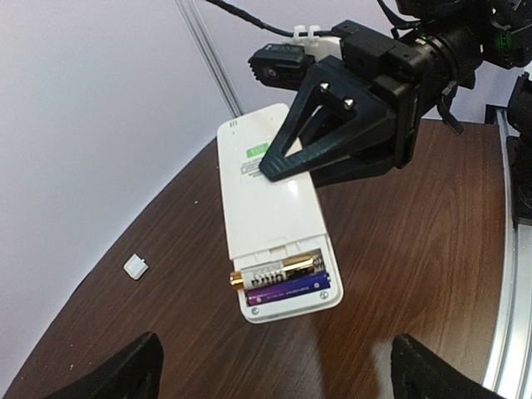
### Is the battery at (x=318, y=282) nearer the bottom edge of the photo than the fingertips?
no

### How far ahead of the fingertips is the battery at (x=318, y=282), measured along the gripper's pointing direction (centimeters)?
4.2 centimeters

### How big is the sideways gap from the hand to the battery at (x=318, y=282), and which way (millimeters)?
21 millimeters to the right

